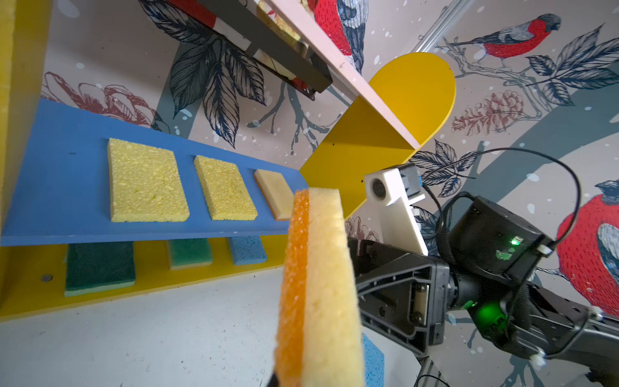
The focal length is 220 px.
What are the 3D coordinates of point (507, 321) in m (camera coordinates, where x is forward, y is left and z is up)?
(0.217, -0.200, -0.124)

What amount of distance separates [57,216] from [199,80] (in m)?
0.41

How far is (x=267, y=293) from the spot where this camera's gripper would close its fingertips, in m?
0.42

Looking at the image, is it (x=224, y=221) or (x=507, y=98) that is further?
(x=507, y=98)

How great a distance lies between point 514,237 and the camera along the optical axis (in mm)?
199

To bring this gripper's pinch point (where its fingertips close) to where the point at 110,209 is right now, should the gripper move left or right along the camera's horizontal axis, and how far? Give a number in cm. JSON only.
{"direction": "left", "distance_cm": 21.6}

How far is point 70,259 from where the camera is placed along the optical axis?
27.9cm

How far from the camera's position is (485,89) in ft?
2.13

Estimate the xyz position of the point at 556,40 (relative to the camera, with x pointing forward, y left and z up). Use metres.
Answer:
(0.563, -0.646, 0.361)

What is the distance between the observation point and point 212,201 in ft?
1.06

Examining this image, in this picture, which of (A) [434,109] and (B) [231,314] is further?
(A) [434,109]

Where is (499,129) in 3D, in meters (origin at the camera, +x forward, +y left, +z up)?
(0.621, -0.546, 0.158)

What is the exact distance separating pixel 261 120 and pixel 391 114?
1.532ft

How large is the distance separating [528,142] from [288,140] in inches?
27.51

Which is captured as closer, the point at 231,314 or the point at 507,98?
the point at 231,314

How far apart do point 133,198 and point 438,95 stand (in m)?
0.52

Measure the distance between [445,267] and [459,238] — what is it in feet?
0.26

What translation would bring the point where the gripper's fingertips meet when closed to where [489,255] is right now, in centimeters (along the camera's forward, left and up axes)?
(11.5, -17.5, -1.0)

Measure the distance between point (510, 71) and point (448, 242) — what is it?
67.4 centimetres

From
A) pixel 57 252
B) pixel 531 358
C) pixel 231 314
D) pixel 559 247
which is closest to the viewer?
pixel 531 358

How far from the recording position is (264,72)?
0.58 m

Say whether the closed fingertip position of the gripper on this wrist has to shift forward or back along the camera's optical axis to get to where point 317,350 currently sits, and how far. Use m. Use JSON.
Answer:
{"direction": "back", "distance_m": 0.049}

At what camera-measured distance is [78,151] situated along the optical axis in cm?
26.0

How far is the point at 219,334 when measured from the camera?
0.36m

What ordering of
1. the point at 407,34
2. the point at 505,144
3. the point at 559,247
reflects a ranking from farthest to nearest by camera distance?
the point at 407,34 → the point at 505,144 → the point at 559,247

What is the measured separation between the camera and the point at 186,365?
308mm

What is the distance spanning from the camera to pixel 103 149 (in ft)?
0.93
